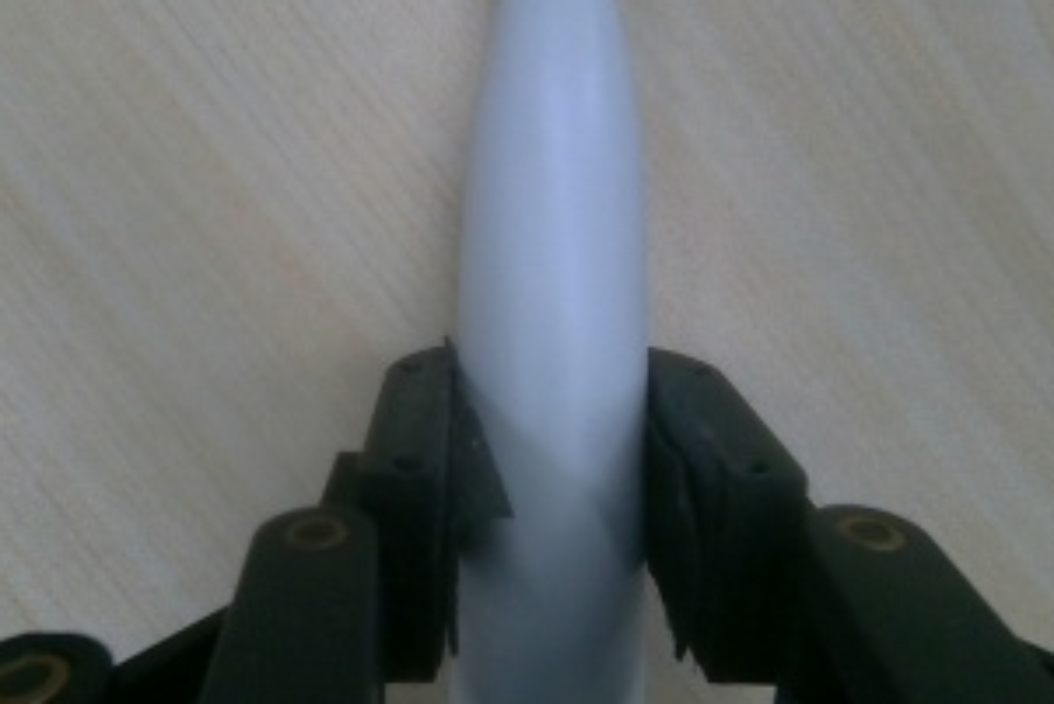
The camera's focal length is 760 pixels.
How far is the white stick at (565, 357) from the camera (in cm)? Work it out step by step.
True size ~ 2.1 cm
Endpoints: (459, 356), (641, 358)
Apparent size = sqrt((641 - 459)**2 + (358 - 356)**2) = 182 px
Distance = focal length * true size / apparent size = 760 * 2.1 / 182 = 8.8 cm
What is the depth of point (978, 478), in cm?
11.9
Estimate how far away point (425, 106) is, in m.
0.115
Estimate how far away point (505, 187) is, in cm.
8.6
